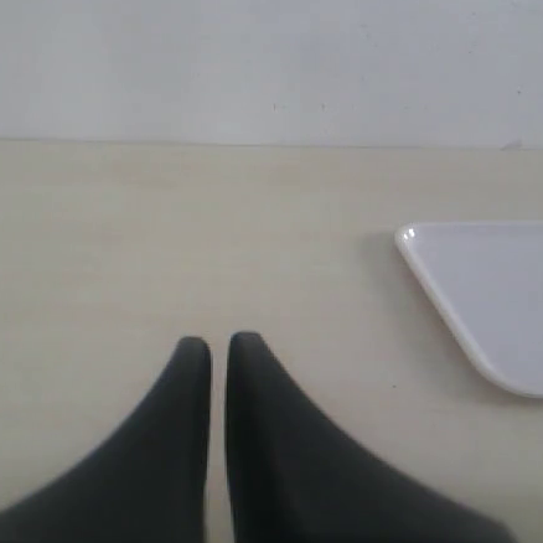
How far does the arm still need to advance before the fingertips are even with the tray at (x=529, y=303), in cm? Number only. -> 29.7
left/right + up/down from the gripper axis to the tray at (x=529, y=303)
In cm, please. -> 22.1 to the right and 12.2 down
